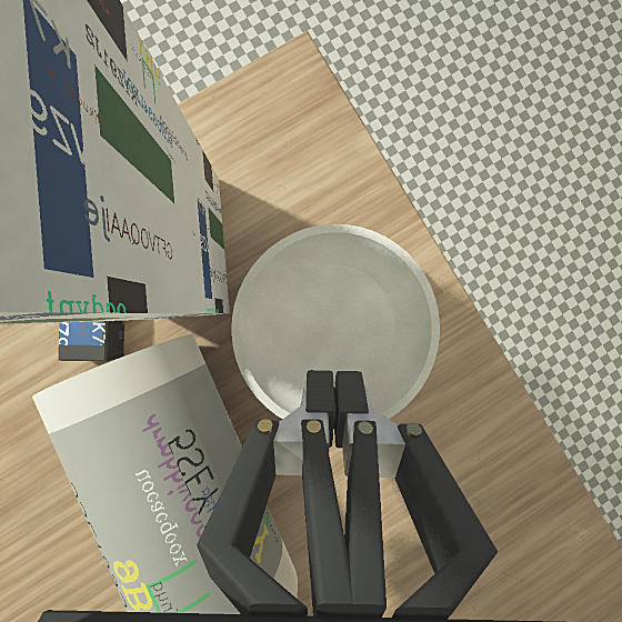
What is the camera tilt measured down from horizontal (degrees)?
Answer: 87
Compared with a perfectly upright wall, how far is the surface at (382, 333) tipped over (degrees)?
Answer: 90
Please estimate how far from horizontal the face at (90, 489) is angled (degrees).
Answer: 21
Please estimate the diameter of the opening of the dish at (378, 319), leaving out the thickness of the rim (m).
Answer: 0.095
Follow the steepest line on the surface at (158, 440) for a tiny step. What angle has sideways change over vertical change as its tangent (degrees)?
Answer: 61
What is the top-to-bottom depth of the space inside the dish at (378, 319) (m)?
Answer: 0.016
